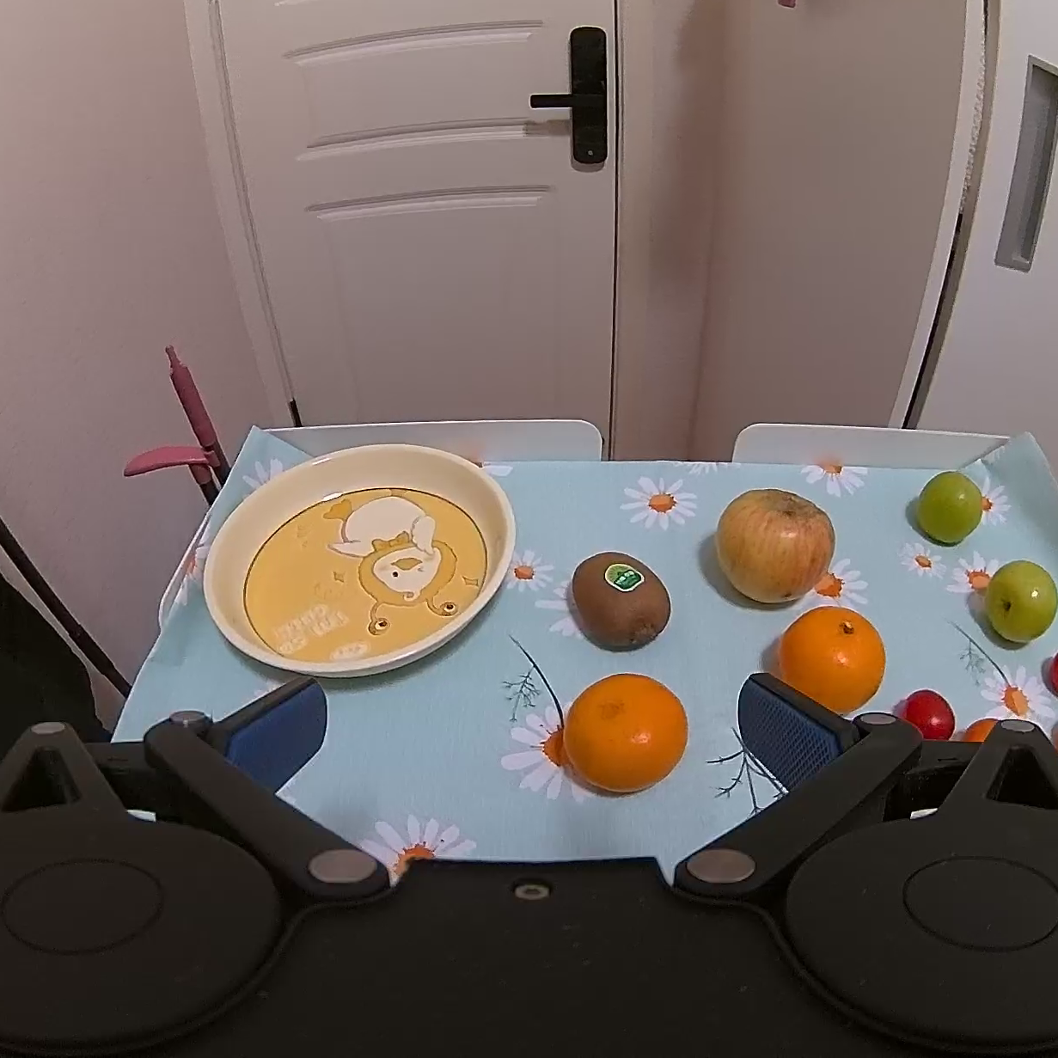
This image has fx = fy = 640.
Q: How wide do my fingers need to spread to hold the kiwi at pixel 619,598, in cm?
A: approximately 5.4 centimetres
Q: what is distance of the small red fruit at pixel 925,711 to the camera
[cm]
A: approximately 29.8 centimetres
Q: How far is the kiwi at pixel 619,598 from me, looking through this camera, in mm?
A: approximately 354 millimetres
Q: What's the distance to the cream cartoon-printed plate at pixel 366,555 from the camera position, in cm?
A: approximately 42.6 centimetres
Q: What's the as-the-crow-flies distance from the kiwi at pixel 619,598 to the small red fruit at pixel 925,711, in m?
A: approximately 0.189 metres
